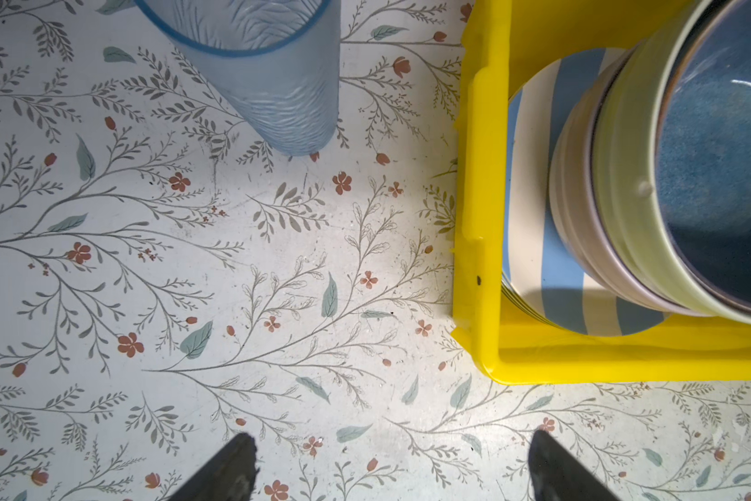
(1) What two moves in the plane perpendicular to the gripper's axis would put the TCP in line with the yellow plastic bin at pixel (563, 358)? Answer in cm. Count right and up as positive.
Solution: (+10.8, -3.9)
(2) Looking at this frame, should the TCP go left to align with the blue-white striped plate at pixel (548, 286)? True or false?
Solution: false
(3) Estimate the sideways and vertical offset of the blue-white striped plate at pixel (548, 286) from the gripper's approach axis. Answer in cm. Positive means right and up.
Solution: (+12.3, -2.5)
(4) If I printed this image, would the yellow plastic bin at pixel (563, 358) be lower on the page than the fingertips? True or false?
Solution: false
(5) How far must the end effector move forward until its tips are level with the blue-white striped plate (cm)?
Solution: 14.2
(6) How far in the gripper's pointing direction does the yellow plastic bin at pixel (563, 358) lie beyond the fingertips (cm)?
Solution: 8.3
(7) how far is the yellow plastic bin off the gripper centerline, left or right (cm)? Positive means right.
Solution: +10.8
